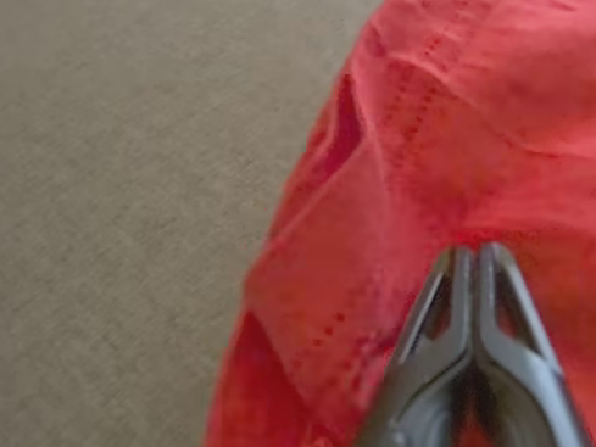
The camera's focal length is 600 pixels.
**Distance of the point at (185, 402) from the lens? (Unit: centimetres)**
13.4

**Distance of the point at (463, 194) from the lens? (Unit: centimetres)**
10.9

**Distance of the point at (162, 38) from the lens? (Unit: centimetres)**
22.0

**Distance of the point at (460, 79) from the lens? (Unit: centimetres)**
11.9

